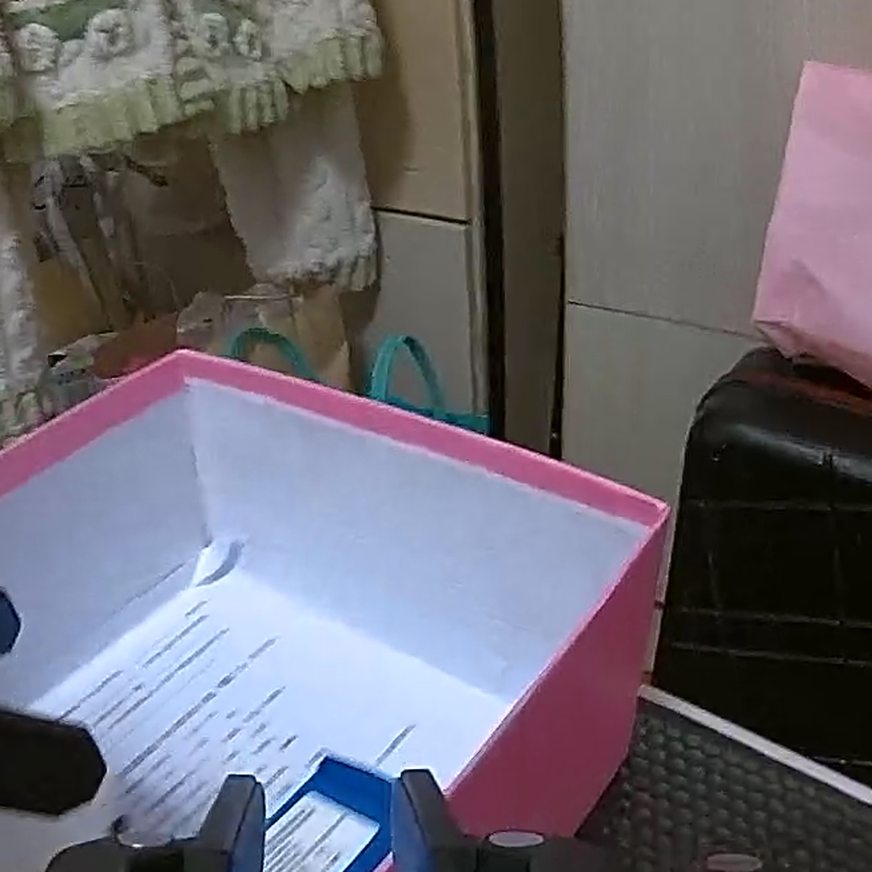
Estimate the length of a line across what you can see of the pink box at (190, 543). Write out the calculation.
True size ≈ 17.1 cm
Edges: (175, 354), (211, 794)
Size in pixels = √((211 - 175)² + (794 - 354)²) = 441 px
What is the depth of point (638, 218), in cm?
95.0
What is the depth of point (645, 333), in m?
1.019
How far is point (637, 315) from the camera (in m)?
1.012
